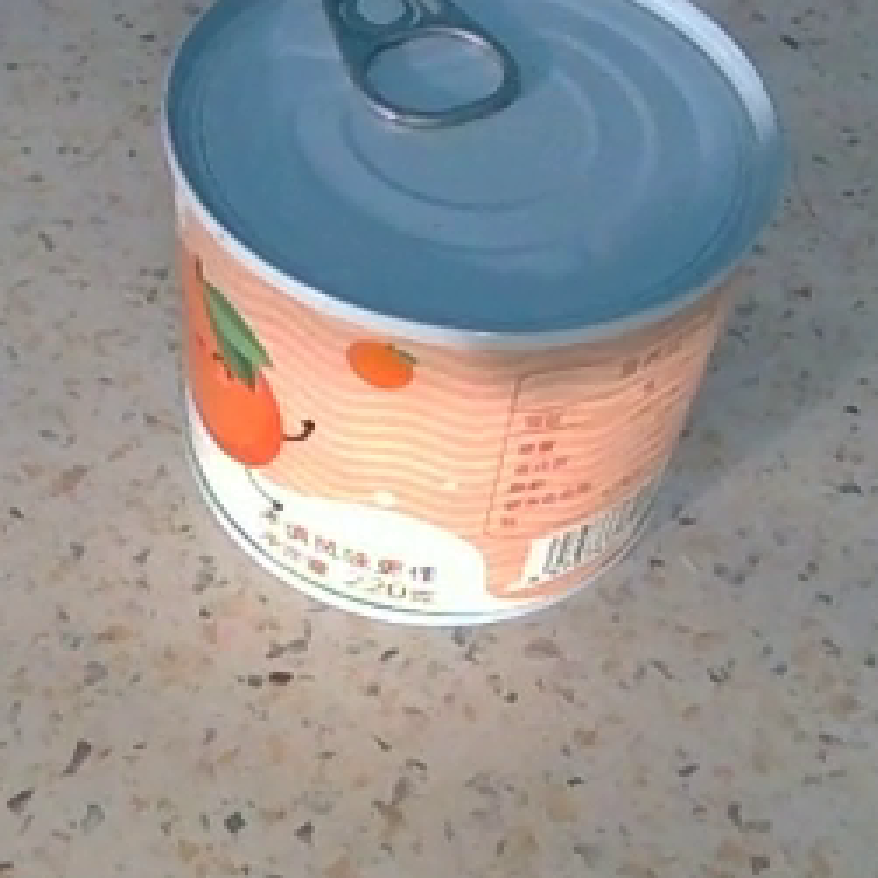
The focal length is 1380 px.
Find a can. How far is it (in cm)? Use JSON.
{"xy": [473, 162], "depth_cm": 16.2}
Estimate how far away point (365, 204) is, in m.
0.156
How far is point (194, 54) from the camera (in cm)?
17.0
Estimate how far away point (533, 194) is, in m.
0.159
